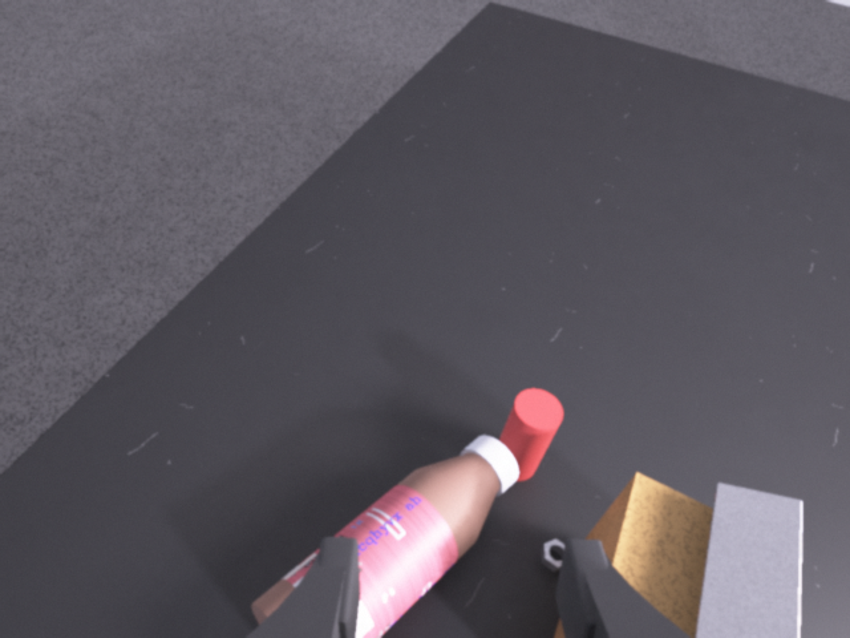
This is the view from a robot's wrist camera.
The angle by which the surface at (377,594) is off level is 36 deg.
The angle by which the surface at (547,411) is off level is 0 deg.
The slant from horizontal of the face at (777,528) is 23 deg.
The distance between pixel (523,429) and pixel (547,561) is 6.8 centimeters.
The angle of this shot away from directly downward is 44 deg.
